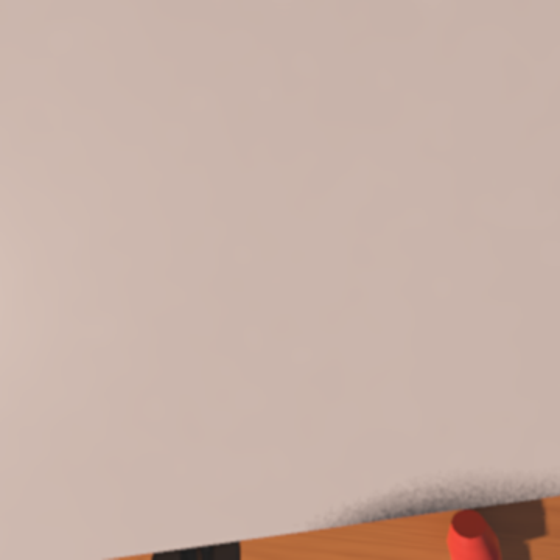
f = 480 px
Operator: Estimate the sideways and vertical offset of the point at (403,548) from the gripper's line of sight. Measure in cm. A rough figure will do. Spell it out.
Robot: Right five centimetres and down three centimetres
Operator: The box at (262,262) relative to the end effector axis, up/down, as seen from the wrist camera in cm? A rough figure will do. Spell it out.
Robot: Up seven centimetres
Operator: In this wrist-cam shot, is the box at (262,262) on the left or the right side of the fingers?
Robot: Right
